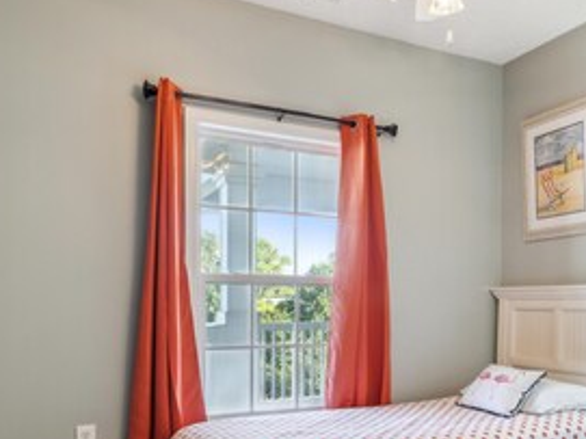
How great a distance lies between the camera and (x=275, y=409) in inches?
136

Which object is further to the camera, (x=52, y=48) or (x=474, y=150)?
(x=474, y=150)

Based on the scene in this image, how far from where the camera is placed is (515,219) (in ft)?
12.7

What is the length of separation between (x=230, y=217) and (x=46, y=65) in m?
1.02

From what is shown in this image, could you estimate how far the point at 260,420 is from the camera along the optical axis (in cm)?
301

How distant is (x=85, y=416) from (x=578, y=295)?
248cm

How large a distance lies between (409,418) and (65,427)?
5.06 ft

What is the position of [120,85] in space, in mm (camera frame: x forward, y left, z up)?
(3328, 757, 591)

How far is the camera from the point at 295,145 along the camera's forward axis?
3630 mm

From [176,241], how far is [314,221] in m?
0.83

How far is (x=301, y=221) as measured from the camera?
3.66 meters

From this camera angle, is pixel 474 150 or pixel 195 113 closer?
pixel 195 113

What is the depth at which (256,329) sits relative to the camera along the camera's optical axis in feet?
11.5

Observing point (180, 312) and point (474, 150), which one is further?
point (474, 150)

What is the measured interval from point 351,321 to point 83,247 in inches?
51.6

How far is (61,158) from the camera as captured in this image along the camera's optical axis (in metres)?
3.20

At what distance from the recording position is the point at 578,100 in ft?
11.3

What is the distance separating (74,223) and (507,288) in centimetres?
235

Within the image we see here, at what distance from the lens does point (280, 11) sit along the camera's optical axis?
12.0ft

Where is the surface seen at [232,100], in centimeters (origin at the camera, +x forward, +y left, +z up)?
(348, 27, 57)

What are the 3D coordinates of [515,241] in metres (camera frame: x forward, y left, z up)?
(3.87, -1.37, -0.13)
